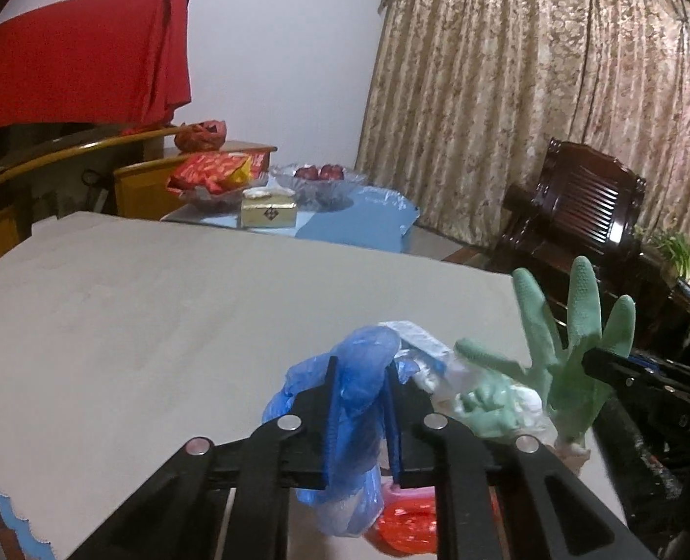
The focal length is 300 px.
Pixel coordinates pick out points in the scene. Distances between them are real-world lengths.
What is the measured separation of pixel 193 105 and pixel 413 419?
1.789 metres

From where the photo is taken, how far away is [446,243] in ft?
6.879

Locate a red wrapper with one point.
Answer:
(409,531)

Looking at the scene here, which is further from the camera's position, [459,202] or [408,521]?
[459,202]

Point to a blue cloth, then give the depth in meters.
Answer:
[351,218], 0.743 meters

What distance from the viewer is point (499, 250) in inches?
49.39

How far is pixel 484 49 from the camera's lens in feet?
5.040

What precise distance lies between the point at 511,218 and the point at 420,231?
997mm

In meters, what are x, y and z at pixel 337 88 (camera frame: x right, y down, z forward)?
(-0.079, -1.486, 2.001)

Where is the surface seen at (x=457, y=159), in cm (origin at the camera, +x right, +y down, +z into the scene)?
(82.8, -90.1, 200.3)

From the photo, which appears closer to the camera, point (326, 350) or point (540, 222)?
point (326, 350)

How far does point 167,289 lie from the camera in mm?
390

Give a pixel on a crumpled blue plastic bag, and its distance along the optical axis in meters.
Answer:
(355, 379), 0.108 meters

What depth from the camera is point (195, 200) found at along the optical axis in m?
0.605

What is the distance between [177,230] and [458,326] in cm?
57.7

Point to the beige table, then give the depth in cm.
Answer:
[164,306], 35.4 cm

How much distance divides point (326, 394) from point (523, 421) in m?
0.225

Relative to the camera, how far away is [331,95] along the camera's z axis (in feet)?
6.536

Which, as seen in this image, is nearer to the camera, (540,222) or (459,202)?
(540,222)

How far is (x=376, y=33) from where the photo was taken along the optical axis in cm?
194.9

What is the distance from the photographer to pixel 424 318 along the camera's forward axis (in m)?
0.405
